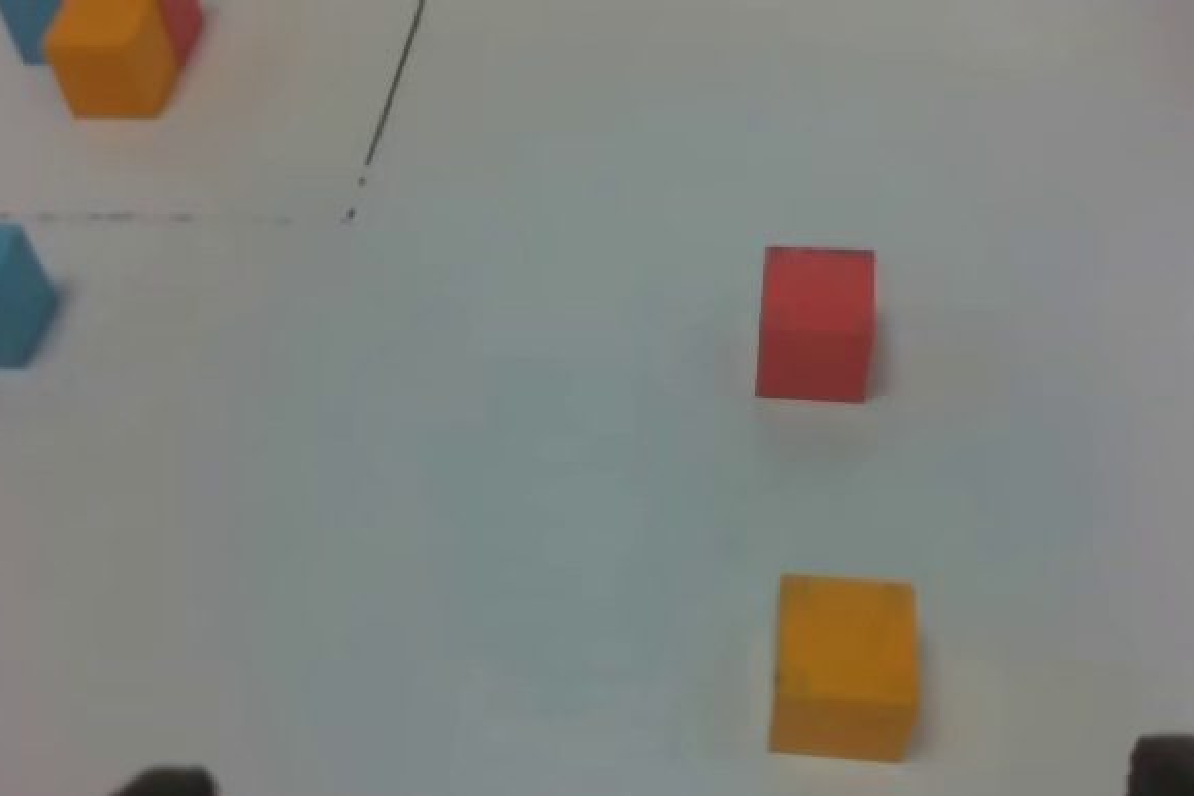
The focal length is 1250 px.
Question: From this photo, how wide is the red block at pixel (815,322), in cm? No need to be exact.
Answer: About 4 cm, judging by the image.

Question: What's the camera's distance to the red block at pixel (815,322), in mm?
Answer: Close to 439 mm.

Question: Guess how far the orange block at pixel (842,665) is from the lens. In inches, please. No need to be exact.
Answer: Maybe 14 in.

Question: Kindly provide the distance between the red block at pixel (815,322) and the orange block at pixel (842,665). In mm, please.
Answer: Around 136 mm.

